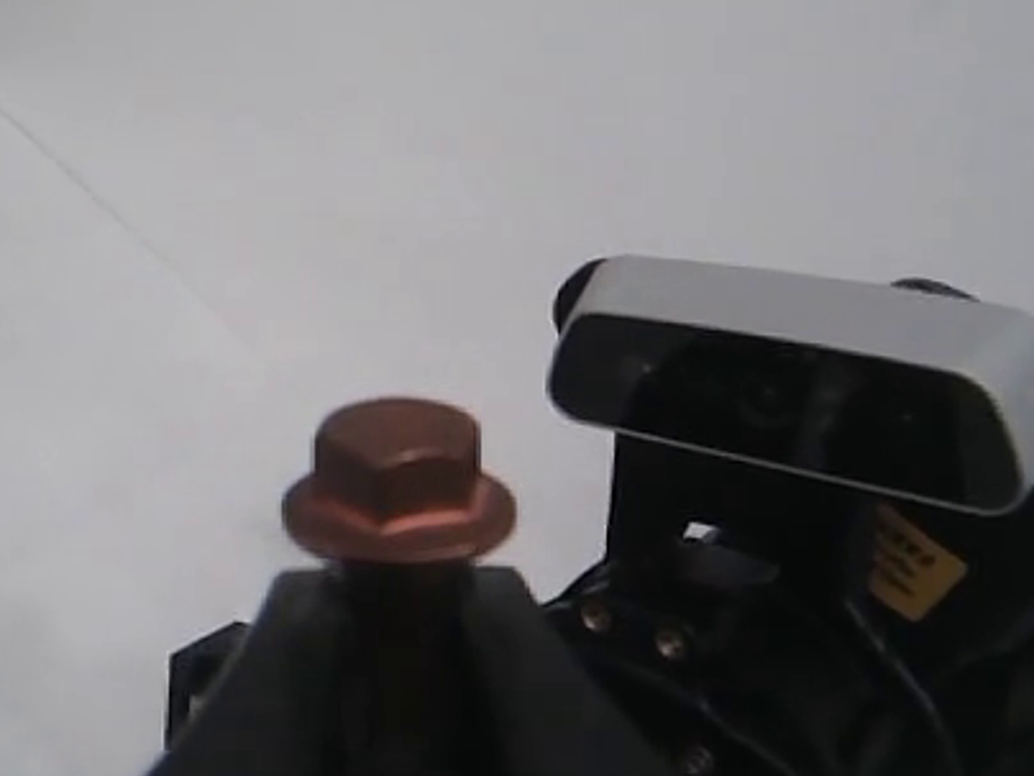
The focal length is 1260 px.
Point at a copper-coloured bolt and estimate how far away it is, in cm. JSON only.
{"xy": [397, 490], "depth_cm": 10.2}
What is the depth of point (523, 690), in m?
0.090
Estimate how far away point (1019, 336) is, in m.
0.189
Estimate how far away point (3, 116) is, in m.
0.794
